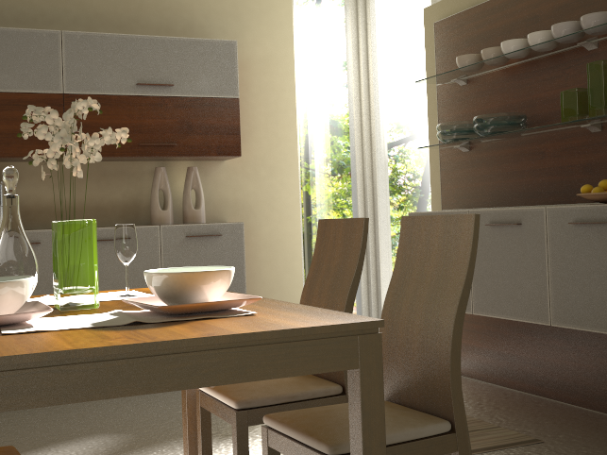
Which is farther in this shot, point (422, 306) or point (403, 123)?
point (403, 123)

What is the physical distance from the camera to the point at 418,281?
2435 mm

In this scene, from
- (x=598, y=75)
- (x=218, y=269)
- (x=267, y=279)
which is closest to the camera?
(x=218, y=269)

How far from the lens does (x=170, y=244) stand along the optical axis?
5.40 meters

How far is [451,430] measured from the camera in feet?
7.39

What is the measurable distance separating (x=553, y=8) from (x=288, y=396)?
2.77m

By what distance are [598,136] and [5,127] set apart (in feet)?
11.0

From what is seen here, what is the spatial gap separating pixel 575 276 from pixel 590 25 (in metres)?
1.16

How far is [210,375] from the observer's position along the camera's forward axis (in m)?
1.70

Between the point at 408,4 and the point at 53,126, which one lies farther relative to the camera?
the point at 408,4

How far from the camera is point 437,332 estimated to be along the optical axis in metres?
2.29

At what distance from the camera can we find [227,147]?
5.57 metres

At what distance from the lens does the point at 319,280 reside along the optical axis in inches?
118

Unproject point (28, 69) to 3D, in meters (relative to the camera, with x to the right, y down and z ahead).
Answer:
(-1.67, -0.96, 5.04)

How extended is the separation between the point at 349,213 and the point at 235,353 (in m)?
4.79

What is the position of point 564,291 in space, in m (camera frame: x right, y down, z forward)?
(1.21, 0.29, 3.92)

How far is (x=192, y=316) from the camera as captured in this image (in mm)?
2030

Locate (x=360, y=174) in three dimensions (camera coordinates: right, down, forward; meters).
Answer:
(0.44, -0.41, 6.49)

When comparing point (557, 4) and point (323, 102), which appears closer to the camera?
point (557, 4)

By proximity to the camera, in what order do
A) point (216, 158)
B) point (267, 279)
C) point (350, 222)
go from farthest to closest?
point (267, 279), point (216, 158), point (350, 222)

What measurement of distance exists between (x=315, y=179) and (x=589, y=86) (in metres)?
2.77

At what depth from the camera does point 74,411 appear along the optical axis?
15.4ft

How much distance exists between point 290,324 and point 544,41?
2895mm
